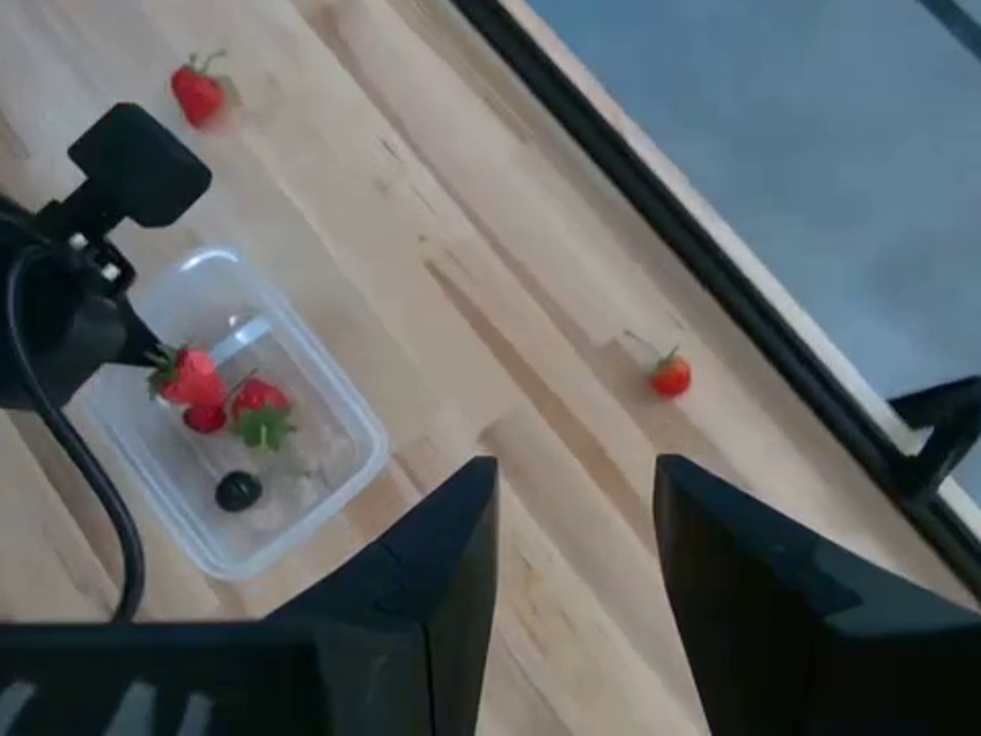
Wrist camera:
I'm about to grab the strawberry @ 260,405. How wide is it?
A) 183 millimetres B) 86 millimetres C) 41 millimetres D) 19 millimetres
C)
